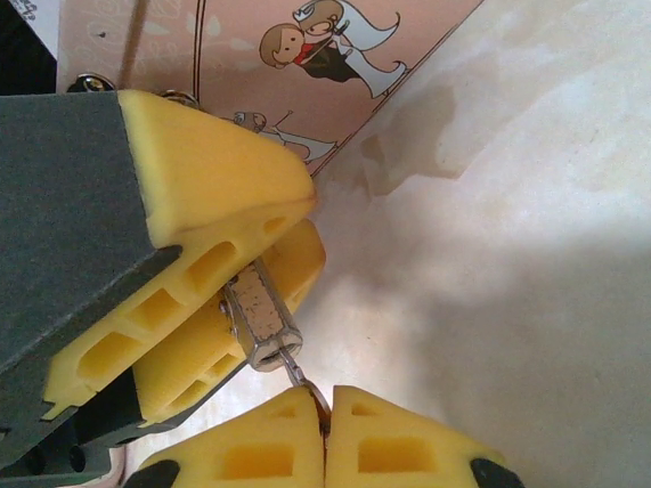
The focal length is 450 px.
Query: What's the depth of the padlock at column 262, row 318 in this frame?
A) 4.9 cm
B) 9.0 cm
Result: B
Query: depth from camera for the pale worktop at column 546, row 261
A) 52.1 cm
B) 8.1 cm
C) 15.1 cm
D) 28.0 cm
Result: B
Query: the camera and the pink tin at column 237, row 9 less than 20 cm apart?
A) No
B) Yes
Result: B
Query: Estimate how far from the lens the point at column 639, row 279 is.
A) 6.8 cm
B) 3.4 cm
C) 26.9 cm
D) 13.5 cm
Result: A
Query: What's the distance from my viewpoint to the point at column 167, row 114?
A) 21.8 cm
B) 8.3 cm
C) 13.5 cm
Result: B
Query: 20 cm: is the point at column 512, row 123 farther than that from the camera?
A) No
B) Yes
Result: A
